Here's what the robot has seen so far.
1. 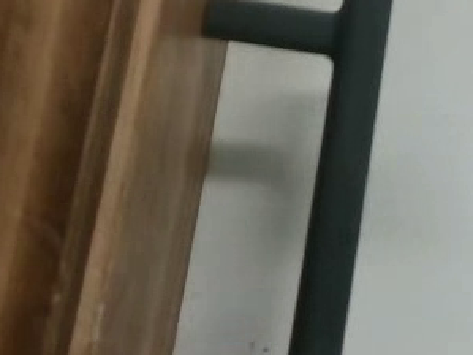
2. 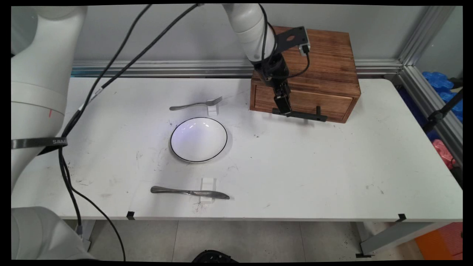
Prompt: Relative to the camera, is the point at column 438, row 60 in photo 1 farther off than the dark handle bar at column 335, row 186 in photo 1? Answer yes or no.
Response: Yes

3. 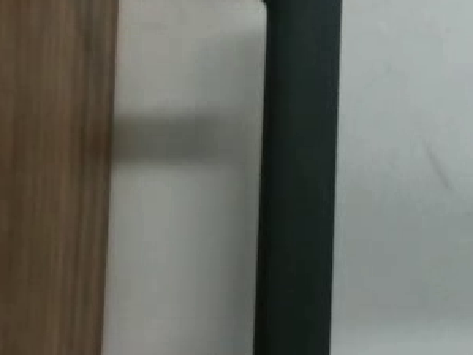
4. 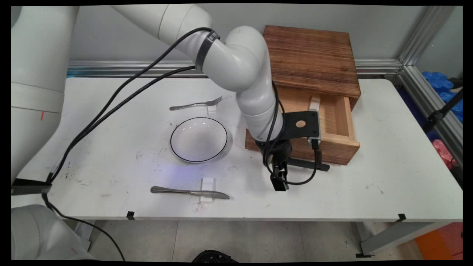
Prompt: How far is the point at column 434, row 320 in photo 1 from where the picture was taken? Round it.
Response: The point at column 434, row 320 in photo 1 has a depth from the camera of 0.33 metres.

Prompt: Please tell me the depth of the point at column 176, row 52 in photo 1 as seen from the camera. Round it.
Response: From the lens, the point at column 176, row 52 in photo 1 is about 0.25 metres away.

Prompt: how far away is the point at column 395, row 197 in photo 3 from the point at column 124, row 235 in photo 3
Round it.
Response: The actual distance between the point at column 124, row 235 in photo 3 and the point at column 395, row 197 in photo 3 is close to 0.07 metres.

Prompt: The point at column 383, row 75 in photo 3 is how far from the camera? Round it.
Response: The distance from the camera to the point at column 383, row 75 in photo 3 is 0.26 metres.

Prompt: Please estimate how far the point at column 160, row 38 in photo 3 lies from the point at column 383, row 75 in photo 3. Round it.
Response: The actual distance between the point at column 160, row 38 in photo 3 and the point at column 383, row 75 in photo 3 is close to 0.06 metres.

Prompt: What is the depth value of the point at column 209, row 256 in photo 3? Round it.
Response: In camera coordinates, the point at column 209, row 256 in photo 3 has a depth of 0.26 metres.

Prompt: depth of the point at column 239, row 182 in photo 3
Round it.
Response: The range from the camera to the point at column 239, row 182 in photo 3 is 0.26 metres.

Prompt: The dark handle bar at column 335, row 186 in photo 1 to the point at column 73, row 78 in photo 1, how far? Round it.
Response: The dark handle bar at column 335, row 186 in photo 1 and the point at column 73, row 78 in photo 1 sit about 0.09 metres from each other.

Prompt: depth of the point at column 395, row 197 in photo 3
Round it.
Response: The point at column 395, row 197 in photo 3 is at a depth of 0.26 metres.

